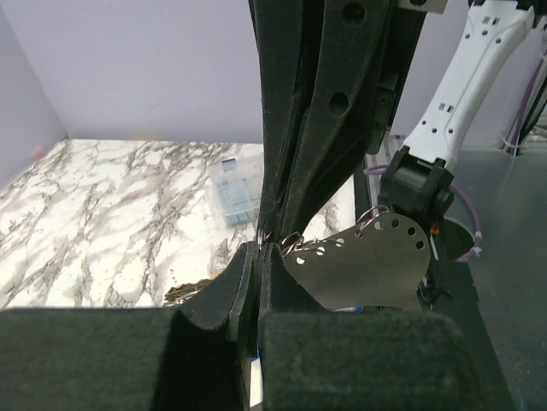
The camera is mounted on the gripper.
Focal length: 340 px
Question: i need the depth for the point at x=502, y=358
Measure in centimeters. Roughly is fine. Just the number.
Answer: 38

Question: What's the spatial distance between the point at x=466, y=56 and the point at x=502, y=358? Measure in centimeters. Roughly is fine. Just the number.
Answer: 35

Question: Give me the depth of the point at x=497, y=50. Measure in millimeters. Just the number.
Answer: 376

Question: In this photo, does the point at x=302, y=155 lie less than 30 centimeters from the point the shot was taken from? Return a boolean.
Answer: true

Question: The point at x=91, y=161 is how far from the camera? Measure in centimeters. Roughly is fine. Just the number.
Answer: 75

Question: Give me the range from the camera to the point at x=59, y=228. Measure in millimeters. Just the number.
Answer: 586

